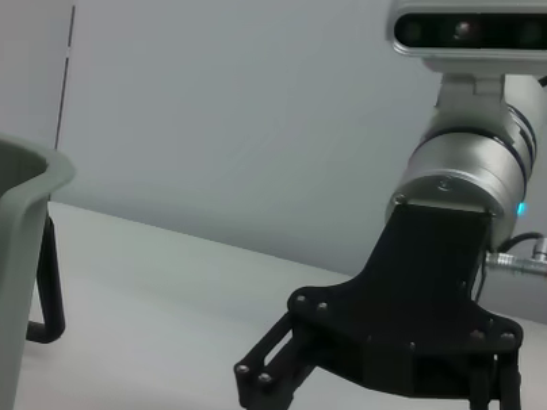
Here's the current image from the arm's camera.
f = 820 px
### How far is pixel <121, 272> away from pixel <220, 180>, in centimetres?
I'd say 20.0 centimetres.

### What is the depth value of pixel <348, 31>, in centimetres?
Estimated at 82.2 centimetres.

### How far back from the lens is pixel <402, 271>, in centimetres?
Depth: 37.1 centimetres.

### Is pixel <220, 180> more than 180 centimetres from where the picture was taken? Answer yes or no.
no

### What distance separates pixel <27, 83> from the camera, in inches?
31.8 inches or so.

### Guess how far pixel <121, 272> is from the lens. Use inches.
Somewhere near 27.7 inches.

